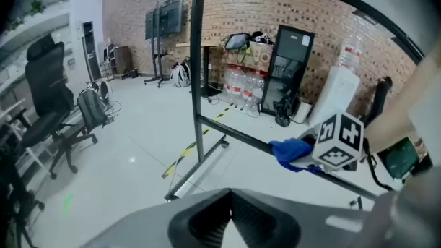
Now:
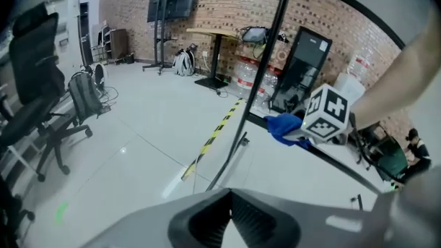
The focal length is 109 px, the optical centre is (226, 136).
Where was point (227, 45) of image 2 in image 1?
[217, 54]
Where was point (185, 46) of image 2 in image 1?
[181, 59]
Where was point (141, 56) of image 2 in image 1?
[143, 71]
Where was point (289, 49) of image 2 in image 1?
[271, 50]
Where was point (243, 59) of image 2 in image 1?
[231, 66]
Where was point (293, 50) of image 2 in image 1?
[275, 50]
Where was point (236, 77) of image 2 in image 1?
[226, 84]
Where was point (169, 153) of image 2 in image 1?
[156, 156]
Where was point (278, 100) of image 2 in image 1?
[268, 102]
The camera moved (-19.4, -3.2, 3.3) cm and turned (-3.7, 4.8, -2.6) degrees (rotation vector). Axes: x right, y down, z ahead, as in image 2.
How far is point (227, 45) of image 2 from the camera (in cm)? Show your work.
Same point in image 1: (217, 54)
Lens distortion: too large to triangulate
Depth ≈ 123.7 cm
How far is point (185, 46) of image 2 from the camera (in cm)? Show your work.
Same point in image 1: (181, 59)
Lens distortion: too large to triangulate
Depth ≈ 141.8 cm
